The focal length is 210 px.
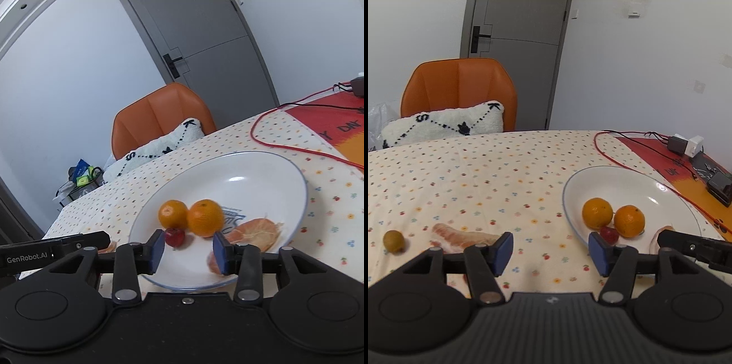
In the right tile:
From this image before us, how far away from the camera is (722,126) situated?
2.019 feet

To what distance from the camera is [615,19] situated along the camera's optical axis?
99.7cm

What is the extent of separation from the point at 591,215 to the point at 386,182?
0.333 m

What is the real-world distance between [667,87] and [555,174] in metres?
0.861

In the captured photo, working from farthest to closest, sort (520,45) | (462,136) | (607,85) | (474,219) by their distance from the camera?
(520,45) → (607,85) → (462,136) → (474,219)

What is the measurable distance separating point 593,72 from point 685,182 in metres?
1.188

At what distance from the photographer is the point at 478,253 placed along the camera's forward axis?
91 millimetres

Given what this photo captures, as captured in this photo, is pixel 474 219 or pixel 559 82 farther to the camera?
pixel 559 82

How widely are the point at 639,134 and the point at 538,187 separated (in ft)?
1.667

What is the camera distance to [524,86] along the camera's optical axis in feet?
5.715

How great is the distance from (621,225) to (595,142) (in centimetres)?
30.9

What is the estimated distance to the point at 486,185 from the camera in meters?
0.311

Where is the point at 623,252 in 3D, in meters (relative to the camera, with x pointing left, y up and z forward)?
(-0.035, -0.034, 0.091)

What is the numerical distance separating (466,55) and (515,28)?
46.2 centimetres

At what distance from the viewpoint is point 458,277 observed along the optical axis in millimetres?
182

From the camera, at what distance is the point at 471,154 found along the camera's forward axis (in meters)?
0.382

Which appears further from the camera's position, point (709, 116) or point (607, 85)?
point (607, 85)

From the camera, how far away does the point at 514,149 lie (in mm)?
420

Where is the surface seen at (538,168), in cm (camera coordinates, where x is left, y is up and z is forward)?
(2.0, 2.5, 37.4)

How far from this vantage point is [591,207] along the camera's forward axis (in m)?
0.252

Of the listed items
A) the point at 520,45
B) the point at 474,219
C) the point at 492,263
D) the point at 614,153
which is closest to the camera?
the point at 492,263

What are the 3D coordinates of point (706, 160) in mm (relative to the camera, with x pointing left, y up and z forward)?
(-588, 84, 620)

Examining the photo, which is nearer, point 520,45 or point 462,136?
point 462,136
